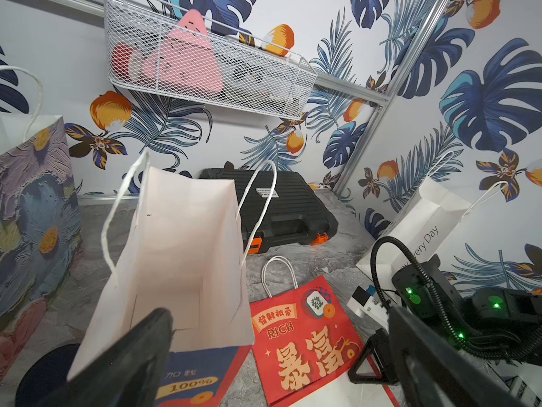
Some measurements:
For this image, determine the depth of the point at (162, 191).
317 mm.
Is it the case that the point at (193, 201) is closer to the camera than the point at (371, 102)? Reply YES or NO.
YES.
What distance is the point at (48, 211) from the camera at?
328 mm.
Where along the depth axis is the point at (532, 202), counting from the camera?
523 mm.
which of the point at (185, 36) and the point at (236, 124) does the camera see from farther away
The point at (236, 124).
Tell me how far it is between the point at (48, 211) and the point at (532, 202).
960 mm.
